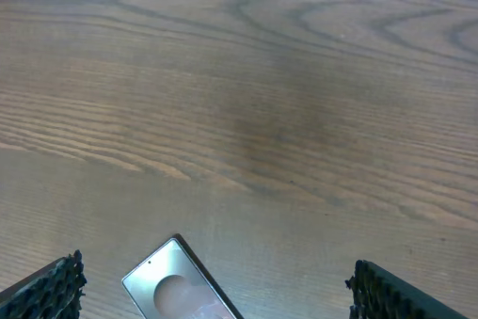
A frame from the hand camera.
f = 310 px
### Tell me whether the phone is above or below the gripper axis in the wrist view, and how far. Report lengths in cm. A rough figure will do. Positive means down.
21

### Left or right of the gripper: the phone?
left

